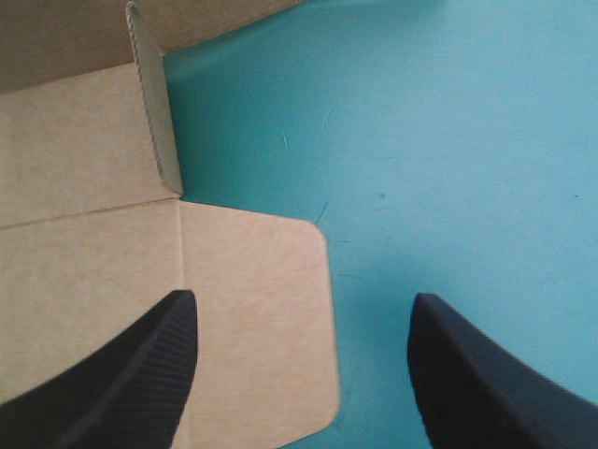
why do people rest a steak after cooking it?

so it stays juicy when cut

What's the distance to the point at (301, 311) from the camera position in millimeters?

284

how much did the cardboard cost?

can't tell from the photo

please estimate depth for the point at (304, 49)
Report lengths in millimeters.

322

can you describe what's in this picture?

two dark gripper fingers reach in from the bottom over a teal surface, with brown cardboard that looks like an open box on the left.

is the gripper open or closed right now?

it's open, with a wide gap between the two dark fingers.

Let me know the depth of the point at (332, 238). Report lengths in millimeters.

292

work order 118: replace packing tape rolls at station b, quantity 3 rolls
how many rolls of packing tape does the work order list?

it lists 3 rolls.

